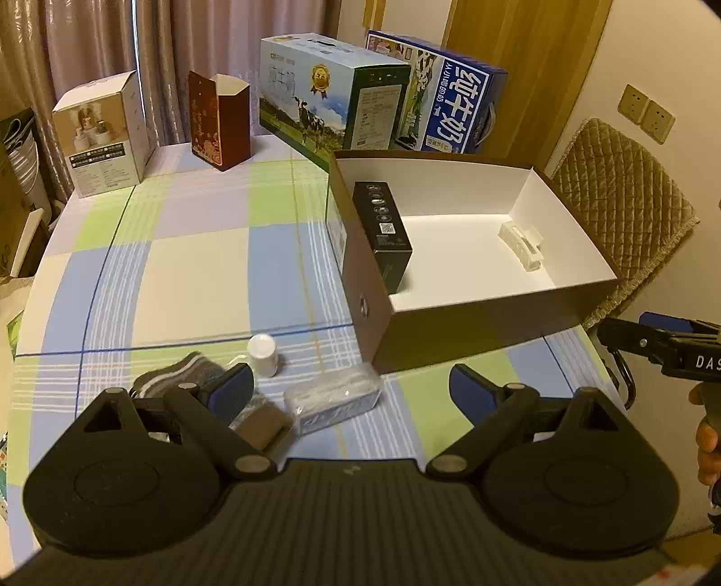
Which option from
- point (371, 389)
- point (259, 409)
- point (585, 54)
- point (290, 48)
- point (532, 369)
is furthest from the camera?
point (585, 54)

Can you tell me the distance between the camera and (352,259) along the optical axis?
1.141 ft

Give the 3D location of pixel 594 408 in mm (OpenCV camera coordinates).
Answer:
(69, 35, 73)

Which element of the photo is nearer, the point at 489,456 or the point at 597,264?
the point at 489,456

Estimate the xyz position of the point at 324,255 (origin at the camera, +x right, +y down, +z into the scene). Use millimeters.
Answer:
(-37, -42, 443)

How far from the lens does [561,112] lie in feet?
2.457

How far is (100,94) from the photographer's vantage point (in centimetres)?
34.0

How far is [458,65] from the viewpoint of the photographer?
1.536 ft

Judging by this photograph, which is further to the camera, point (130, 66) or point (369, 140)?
point (130, 66)

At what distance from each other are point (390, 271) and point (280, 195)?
0.240m

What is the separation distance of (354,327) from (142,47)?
1.345 metres

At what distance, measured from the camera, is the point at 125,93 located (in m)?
0.363

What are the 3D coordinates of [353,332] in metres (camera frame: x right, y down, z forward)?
(0.001, 0.051, 0.377)

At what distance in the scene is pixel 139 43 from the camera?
0.834 meters

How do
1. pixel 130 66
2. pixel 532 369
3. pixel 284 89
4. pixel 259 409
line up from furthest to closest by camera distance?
1. pixel 130 66
2. pixel 284 89
3. pixel 532 369
4. pixel 259 409

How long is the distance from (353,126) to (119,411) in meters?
0.499

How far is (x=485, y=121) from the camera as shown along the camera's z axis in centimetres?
53.1

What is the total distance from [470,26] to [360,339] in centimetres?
66.0

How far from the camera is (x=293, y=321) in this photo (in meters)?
0.376

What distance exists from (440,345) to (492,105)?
1.532 feet

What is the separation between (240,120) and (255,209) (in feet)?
0.545

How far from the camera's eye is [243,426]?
0.241m

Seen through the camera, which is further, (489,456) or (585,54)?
(585,54)
